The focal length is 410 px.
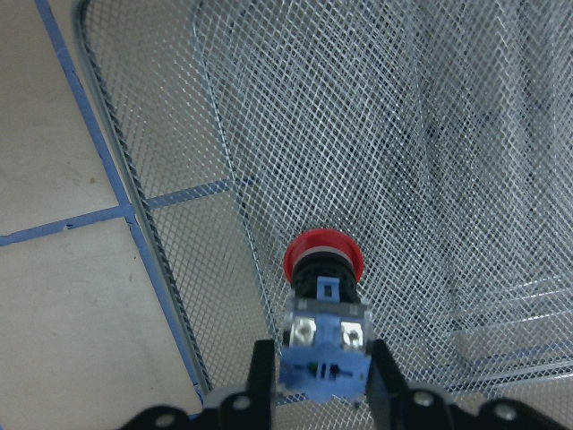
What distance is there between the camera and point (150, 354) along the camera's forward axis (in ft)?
1.379

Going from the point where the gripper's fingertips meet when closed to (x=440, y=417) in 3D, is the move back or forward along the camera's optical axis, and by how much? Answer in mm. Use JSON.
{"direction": "back", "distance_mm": 55}

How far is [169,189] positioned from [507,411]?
12.18 inches

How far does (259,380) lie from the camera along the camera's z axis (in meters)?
0.126

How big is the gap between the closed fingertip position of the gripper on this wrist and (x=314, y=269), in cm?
4.7

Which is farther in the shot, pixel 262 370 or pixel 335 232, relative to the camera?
pixel 335 232

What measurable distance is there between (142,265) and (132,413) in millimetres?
182

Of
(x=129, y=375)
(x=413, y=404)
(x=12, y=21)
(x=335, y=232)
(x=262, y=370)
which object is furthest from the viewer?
(x=129, y=375)

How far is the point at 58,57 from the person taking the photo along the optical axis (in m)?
0.324

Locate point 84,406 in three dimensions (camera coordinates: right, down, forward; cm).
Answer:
(-22.4, 21.0, 44.5)

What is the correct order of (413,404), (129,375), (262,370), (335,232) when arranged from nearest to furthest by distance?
(413,404) < (262,370) < (335,232) < (129,375)

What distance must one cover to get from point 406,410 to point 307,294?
6.9cm

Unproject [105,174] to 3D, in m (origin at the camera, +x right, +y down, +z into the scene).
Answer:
(-0.160, -0.033, 0.356)

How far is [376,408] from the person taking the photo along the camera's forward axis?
0.444 ft

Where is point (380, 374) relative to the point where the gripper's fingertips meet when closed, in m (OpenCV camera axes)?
(0.017, -0.009, -0.029)

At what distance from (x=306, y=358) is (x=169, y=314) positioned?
0.299 metres

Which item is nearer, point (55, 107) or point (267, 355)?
point (267, 355)

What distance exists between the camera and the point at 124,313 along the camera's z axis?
404 millimetres

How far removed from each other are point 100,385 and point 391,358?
0.400 meters

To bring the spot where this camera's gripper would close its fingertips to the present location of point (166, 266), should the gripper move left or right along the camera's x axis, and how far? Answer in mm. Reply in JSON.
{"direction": "left", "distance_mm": 74}

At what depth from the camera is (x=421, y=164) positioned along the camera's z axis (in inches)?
10.61

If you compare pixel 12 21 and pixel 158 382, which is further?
pixel 158 382

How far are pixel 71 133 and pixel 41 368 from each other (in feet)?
0.838

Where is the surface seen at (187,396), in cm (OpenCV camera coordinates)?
(-11.0, 19.5, 43.8)

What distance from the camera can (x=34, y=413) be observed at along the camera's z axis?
450 mm

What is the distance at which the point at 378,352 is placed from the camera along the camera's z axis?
144 mm

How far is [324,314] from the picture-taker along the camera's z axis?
139 mm
